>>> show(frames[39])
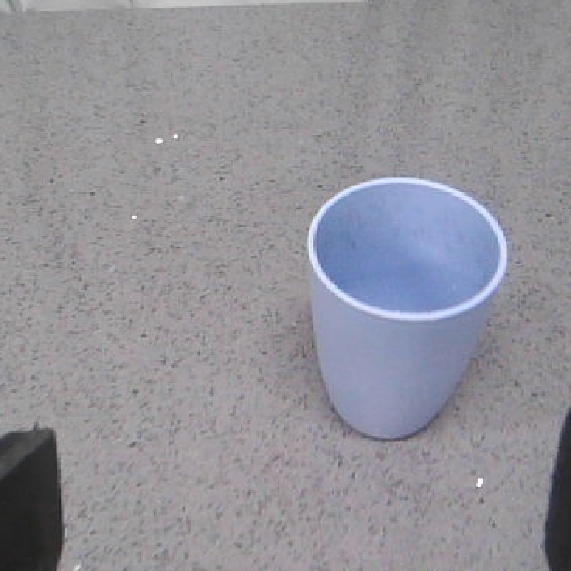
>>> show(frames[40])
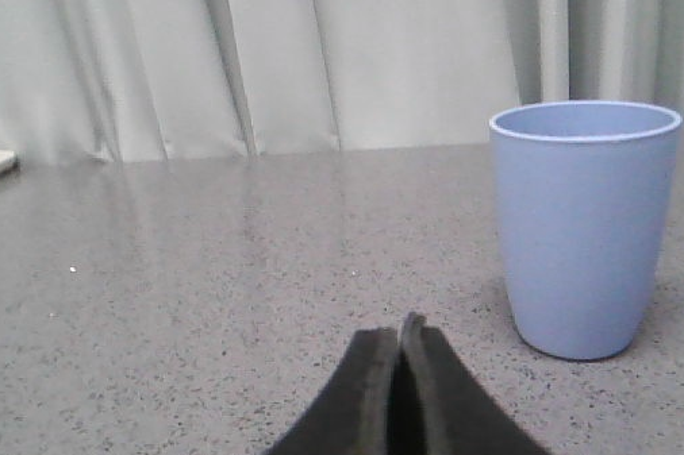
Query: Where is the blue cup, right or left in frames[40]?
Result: Right
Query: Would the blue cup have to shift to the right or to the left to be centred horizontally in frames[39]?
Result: Left
